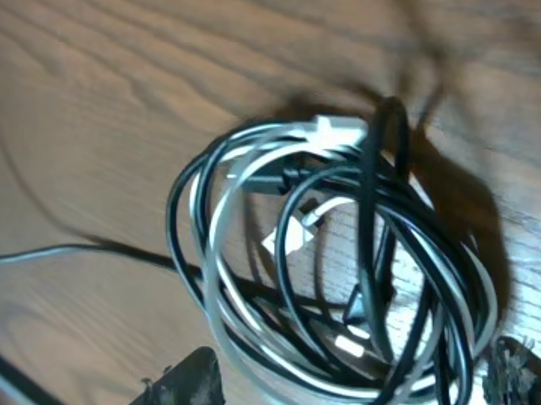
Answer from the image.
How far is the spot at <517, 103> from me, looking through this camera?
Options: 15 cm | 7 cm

15 cm

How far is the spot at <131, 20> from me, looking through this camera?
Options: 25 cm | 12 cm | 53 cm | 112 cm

25 cm

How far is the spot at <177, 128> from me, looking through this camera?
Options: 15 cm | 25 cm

25 cm

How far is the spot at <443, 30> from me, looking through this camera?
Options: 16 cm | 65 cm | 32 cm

16 cm

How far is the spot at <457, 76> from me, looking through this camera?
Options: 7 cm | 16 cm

16 cm

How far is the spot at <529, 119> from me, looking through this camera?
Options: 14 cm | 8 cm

14 cm

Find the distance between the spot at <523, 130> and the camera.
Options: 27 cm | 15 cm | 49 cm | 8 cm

15 cm

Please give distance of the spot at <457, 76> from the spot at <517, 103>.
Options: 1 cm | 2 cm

2 cm

